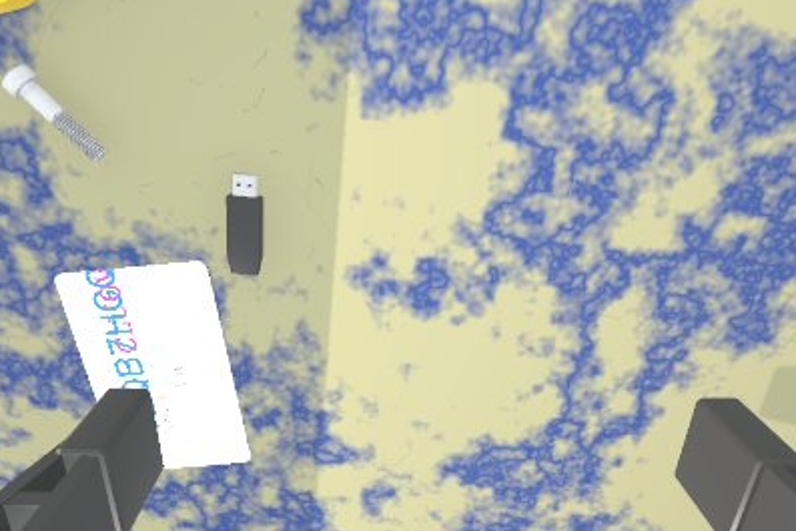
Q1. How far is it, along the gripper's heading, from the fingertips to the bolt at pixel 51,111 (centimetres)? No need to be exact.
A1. Roughly 9 centimetres

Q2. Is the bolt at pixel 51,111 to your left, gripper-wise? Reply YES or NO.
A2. YES

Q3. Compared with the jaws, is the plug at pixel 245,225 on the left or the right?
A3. Left

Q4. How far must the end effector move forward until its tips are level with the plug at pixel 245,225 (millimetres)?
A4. Roughly 89 millimetres

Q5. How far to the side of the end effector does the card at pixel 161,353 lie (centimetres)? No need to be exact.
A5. 9 centimetres left

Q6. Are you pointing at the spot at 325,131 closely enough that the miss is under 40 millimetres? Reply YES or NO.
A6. NO

